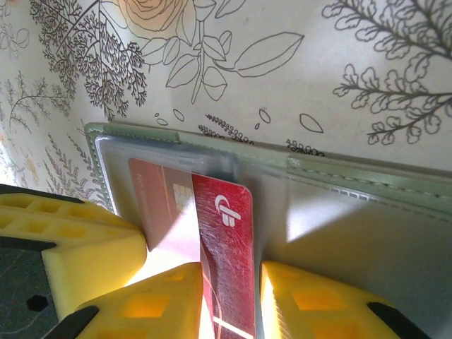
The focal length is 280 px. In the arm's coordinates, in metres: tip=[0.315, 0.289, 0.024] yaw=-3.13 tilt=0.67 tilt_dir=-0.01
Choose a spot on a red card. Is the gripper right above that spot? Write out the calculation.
Red card: pixel (223, 201)
Spot straight below the gripper: (235, 270)
Error right in the image ≈ -0.004 m
Error up in the image ≈ 0.027 m
Image right, in the arm's axes = (cos(yaw), sin(yaw)) = (cos(-3.13), sin(-3.13)) = (-1.000, -0.012)
Image up, in the arm's axes = (-sin(yaw), cos(yaw)) = (0.012, -1.000)
Move = error right × image right + error up × image up = -0.004 × (-1.000, -0.012) + 0.027 × (0.012, -1.000) = (0.004, -0.027) m
New position = tip + move = (0.315, 0.289) + (0.004, -0.027) = (0.319, 0.262) m
Length of the move = √(0.004² + (-0.027)²) = 0.027 m
Lined up (within 0.02 m)? 0.027 ≥ 0.02, so no
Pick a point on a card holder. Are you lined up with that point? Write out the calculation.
Card holder: pixel (369, 227)
Spot straight below the gripper: (235, 270)
Error right in the image ≈ 0.036 m
Error up in the image ≈ 0.031 m
Image right, in the arm's axes = (cos(yaw), sin(yaw)) = (cos(-3.13), sin(-3.13)) = (-1.000, -0.012)
Image up, in the arm's axes = (-sin(yaw), cos(yaw)) = (0.012, -1.000)
Move = error right × image right + error up × image up = 0.036 × (-1.000, -0.012) + 0.031 × (0.012, -1.000) = (-0.036, -0.031) m
New position = tip + move = (0.315, 0.289) + (-0.036, -0.031) = (0.279, 0.258) m
Length of the move = √((-0.036)² + (-0.031)²) = 0.048 m
Lined up (within 0.02 m)? 0.048 ≥ 0.02, so no
